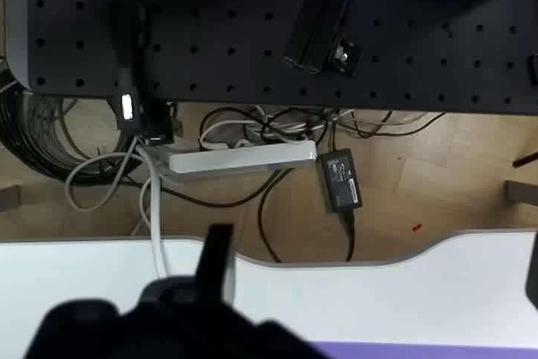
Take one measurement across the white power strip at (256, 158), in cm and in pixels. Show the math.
Real size ~ 30.5 cm
Edge pixels: (170, 167), (317, 152)
Apparent size = sqrt((317 - 170)**2 + (167 - 152)**2) = 148 px
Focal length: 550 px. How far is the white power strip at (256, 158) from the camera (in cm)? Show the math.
Distance = focal length * real size / apparent size = 550 * 30.5 / 148 = 113.3 cm
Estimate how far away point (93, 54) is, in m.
0.445
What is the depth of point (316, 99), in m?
0.462
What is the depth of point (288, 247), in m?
1.238
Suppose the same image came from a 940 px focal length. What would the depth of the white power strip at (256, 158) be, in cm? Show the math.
Distance = focal length * real size / apparent size = 940 * 30.5 / 148 = 193.7 cm
